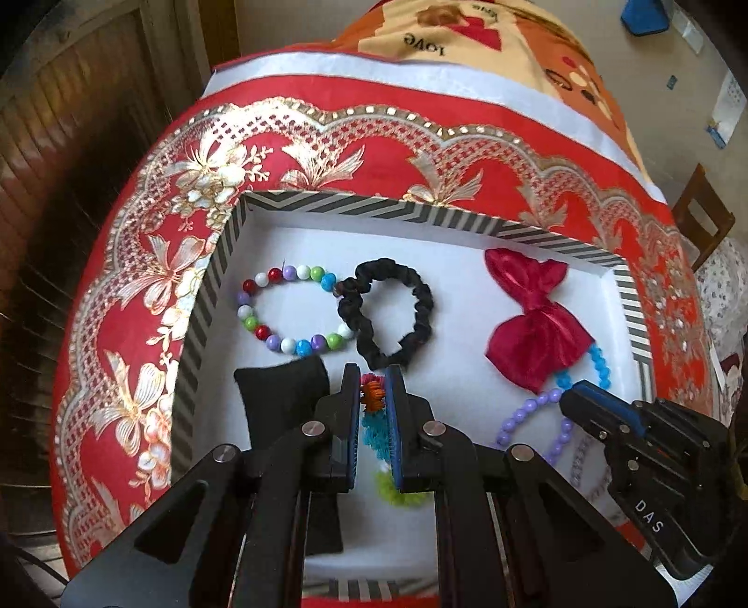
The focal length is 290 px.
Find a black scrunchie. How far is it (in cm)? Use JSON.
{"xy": [383, 269], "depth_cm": 17.5}
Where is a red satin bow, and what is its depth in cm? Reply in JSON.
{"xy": [543, 340], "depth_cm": 16.1}
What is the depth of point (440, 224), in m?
0.190
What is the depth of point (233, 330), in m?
0.161
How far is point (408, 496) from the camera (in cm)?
13.4
